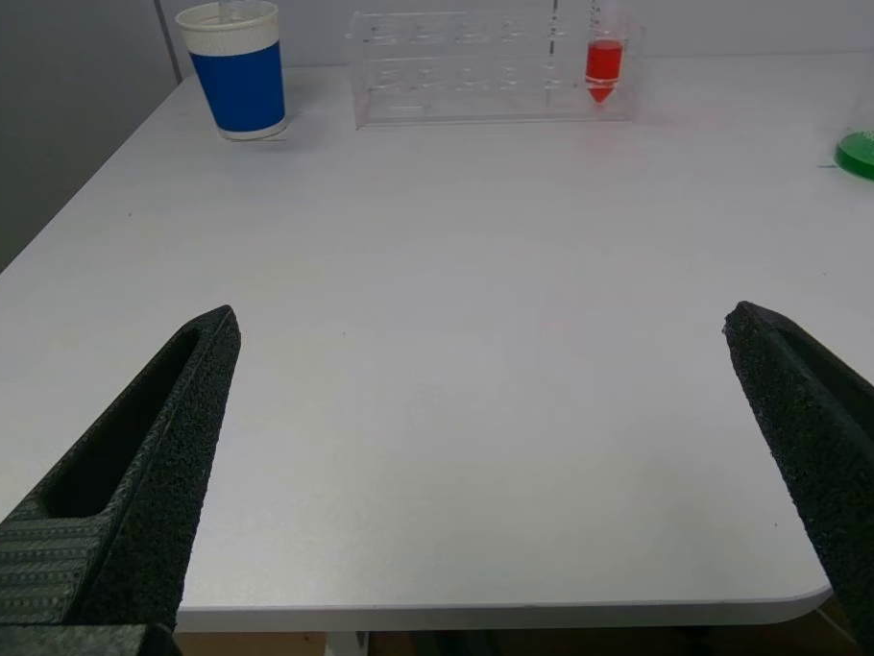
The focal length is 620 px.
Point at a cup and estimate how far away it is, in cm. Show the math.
Location: (236, 46)
Opposite edges: (197, 73), (280, 67)
Size in pixels = √((280 − 197)² + (73 − 67)²) = 83 px
Physical size ≈ 6.7 cm
Distance from the camera = focal length × physical size ÷ size in pixels = 620 × 6.7 ÷ 83 = 50.0 cm
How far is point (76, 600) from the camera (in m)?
0.07
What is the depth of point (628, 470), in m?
0.26
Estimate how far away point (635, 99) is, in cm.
53.7
